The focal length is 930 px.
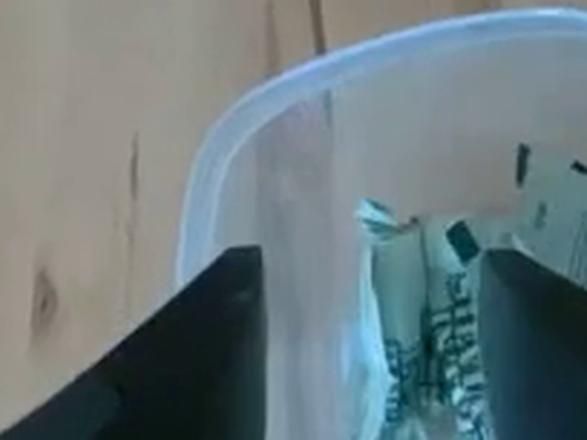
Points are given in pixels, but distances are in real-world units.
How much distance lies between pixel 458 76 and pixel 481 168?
0.023m

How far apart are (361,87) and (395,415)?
2.98 inches

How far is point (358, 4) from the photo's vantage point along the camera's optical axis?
224 mm

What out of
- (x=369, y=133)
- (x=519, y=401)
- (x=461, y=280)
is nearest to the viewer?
(x=519, y=401)

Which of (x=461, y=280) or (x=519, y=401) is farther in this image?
(x=461, y=280)

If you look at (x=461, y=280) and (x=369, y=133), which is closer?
(x=461, y=280)

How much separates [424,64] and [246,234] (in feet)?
0.189

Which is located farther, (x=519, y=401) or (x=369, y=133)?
(x=369, y=133)

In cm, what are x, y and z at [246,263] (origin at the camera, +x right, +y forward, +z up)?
(-0.5, 10.4, -0.5)

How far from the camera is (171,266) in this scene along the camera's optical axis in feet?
0.751

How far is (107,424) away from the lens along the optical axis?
67mm

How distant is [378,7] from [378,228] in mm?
72

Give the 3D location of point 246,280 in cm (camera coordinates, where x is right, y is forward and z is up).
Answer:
(-0.5, 9.7, -0.6)

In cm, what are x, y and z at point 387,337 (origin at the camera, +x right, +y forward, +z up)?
(1.8, 18.4, -2.2)

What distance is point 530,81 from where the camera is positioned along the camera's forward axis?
0.652ft

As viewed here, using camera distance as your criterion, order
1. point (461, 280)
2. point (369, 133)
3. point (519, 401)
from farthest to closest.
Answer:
point (369, 133) → point (461, 280) → point (519, 401)

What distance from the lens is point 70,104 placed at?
259 mm

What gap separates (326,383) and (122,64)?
108 mm

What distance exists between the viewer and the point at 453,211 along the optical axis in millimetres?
199

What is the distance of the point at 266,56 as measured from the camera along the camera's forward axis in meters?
0.233

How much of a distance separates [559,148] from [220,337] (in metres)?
0.128

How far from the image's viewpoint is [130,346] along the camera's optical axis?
0.081 metres

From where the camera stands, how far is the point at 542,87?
19.7 centimetres
